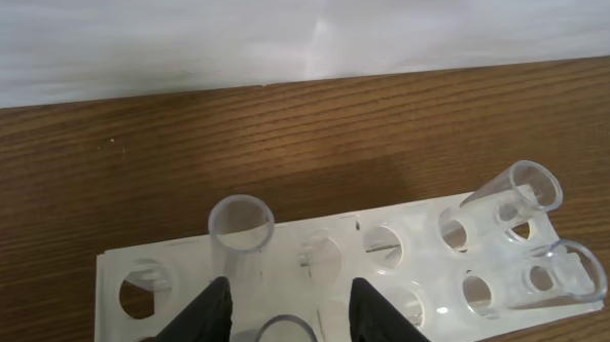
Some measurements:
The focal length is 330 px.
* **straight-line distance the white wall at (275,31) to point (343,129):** 8.8 centimeters.
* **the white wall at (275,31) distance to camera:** 22.6 centimeters.
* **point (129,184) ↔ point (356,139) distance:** 16.6 centimeters.
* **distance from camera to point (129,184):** 21.4 centimeters.
